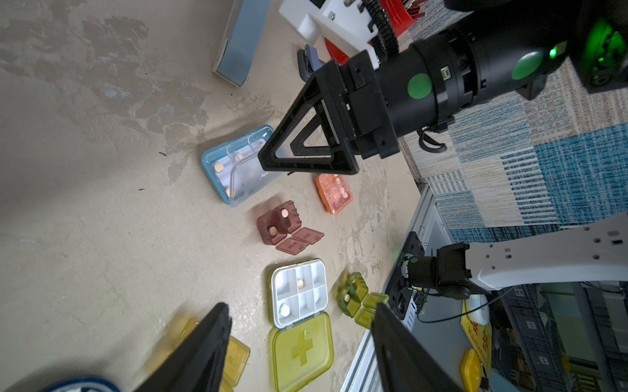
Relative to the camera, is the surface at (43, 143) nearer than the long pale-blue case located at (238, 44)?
yes

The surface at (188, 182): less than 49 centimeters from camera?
yes

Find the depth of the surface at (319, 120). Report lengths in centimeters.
approximately 15.4 centimeters

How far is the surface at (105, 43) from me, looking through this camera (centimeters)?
approximately 21.5 centimeters

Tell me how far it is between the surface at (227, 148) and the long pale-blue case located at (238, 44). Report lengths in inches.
approximately 4.6 inches

